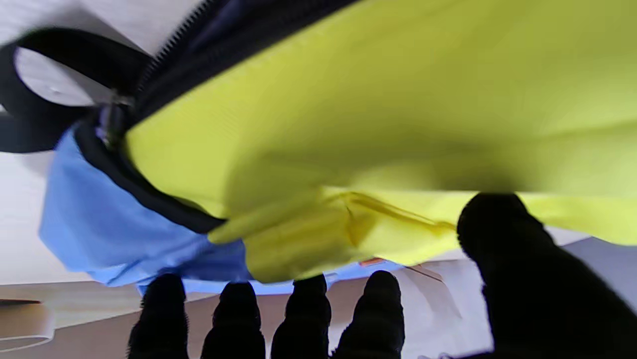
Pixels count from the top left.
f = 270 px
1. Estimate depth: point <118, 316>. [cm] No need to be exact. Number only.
44
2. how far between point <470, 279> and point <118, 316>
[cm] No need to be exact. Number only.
90
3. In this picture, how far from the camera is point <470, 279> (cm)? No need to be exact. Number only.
83
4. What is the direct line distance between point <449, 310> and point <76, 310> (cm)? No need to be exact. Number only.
78
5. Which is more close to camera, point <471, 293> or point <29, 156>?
point <29, 156>
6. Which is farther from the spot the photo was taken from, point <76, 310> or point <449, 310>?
point <449, 310>
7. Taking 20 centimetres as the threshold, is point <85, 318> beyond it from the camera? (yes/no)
yes
